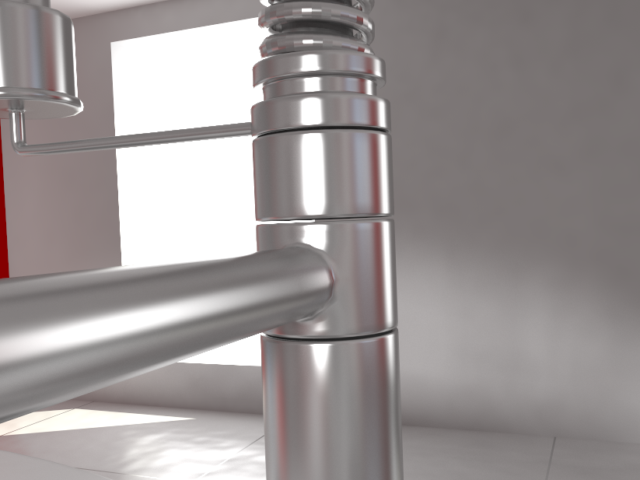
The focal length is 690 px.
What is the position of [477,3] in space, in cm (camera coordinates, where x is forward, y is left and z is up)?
(365, -83, 124)

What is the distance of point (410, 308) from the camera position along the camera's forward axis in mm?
3843

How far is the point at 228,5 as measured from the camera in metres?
4.21

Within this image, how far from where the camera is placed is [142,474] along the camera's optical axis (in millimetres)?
3238

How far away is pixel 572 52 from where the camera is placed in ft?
11.4

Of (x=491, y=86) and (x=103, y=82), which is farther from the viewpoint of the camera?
(x=103, y=82)

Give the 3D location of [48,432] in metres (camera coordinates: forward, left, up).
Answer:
(4.01, 1.59, -1.13)

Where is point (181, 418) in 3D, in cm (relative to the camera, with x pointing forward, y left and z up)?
(420, 85, -109)

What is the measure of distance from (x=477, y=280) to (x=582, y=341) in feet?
1.98

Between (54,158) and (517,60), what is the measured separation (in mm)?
3109

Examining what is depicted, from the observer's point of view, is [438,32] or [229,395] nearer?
[438,32]

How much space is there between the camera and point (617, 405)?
3.46 m

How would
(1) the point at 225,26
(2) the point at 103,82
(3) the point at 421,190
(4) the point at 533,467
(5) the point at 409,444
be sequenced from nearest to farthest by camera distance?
(4) the point at 533,467 → (5) the point at 409,444 → (3) the point at 421,190 → (1) the point at 225,26 → (2) the point at 103,82

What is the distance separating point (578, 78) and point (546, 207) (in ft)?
2.17

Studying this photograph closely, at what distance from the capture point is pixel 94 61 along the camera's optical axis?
4.60 m

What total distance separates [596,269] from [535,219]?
1.27 feet

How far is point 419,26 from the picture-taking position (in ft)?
12.4

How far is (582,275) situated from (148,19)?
3.05 metres

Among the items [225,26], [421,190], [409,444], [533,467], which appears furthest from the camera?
[225,26]

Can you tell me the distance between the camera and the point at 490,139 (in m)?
3.65

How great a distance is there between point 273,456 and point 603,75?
3.64 m

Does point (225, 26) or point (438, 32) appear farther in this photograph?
point (225, 26)

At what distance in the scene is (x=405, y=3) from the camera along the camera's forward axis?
380cm
